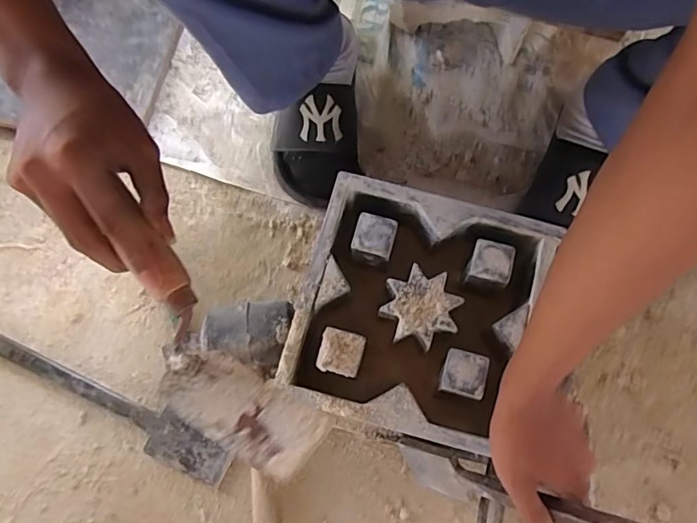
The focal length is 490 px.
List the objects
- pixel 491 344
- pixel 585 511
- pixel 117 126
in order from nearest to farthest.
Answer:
pixel 117 126
pixel 585 511
pixel 491 344

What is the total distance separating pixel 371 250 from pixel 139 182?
220 mm

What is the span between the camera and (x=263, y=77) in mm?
518

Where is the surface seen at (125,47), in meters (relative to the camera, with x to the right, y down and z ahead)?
(-0.308, -0.297, 0.697)

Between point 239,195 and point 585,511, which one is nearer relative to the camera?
point 585,511

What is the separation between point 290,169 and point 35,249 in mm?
329

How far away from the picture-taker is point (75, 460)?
56.9cm

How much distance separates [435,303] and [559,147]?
0.305 metres

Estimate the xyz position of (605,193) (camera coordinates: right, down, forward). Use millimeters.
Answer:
(164, -44, 307)

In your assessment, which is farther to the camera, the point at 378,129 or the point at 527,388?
the point at 378,129

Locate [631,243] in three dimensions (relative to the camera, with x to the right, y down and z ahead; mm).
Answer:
(170, -11, 287)

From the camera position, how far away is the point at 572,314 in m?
0.336

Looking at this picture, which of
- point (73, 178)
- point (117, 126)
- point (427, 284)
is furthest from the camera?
point (427, 284)

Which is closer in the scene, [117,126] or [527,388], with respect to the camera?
[117,126]

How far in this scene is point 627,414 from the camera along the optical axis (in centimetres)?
56.7

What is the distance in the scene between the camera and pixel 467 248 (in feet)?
1.806

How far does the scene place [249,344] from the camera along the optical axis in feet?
1.710

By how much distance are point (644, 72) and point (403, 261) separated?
302 mm

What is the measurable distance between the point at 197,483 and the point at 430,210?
39.4 centimetres

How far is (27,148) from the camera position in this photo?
0.308 meters

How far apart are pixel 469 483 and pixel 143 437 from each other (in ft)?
1.183

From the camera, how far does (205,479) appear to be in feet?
1.798

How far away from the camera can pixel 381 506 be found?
545mm
